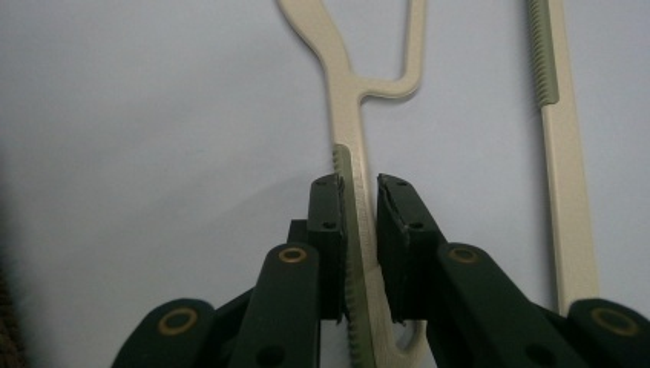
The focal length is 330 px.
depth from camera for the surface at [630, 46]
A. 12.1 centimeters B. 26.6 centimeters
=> A.
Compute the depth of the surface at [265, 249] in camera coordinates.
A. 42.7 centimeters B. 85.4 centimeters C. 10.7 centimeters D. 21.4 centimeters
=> C.
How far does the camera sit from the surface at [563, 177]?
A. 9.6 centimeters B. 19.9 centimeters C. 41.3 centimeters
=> A.
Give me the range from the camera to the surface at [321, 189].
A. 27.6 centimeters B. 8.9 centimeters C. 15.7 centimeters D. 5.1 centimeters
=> B.
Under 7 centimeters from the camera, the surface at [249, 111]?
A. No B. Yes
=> A.
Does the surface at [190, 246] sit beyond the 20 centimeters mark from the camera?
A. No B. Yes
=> A.
